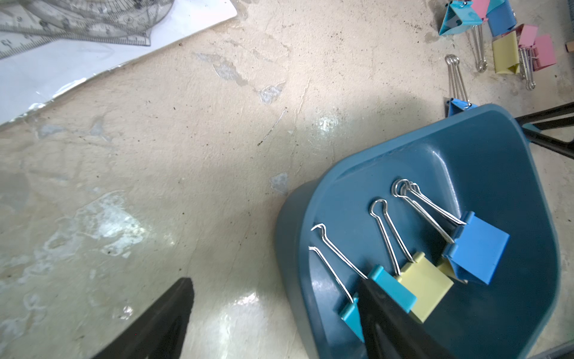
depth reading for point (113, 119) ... 12.0 cm
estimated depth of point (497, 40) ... 29.6 cm
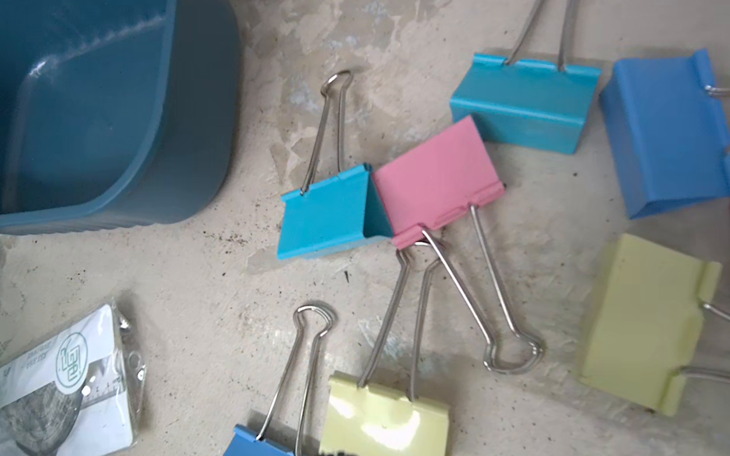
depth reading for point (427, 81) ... 20.6 cm
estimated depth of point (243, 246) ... 22.1 cm
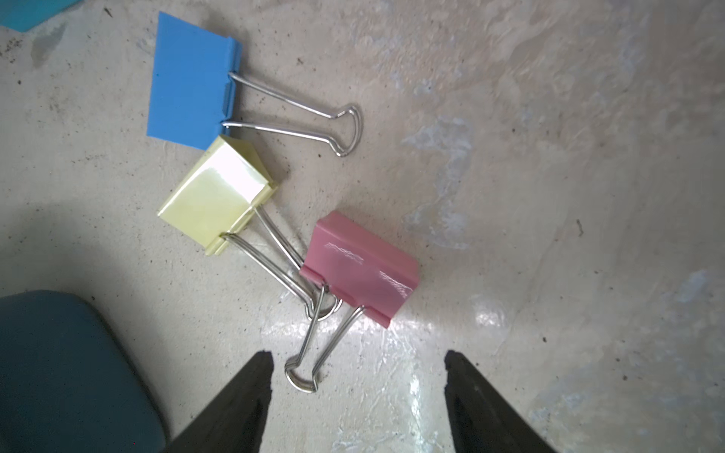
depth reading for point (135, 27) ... 14.1 cm
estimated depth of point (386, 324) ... 12.2 cm
